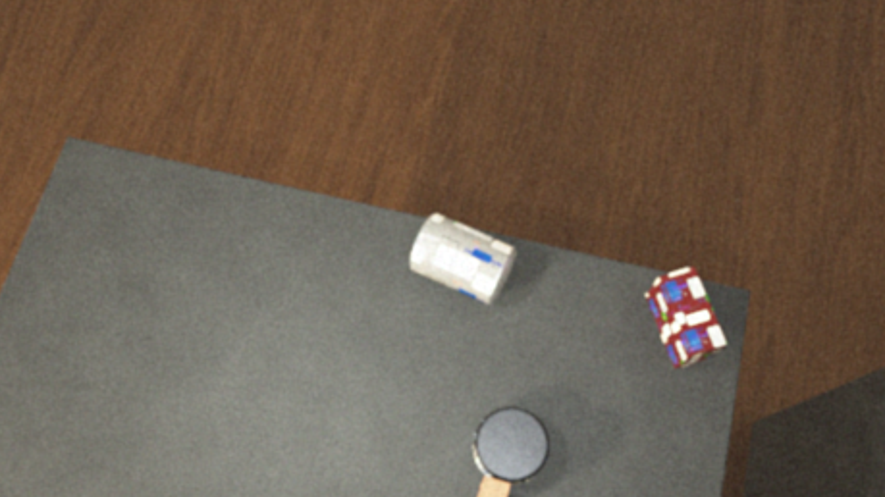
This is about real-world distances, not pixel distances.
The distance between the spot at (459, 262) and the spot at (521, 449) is 224 millimeters.
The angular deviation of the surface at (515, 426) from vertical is 90 degrees.
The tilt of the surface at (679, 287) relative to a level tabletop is 0 degrees.
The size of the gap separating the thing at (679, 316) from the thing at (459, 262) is 167 millimeters.
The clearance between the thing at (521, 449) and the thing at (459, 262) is 124 millimeters.
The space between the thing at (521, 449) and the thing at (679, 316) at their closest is 177 millimeters.
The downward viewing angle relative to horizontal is 70 degrees.
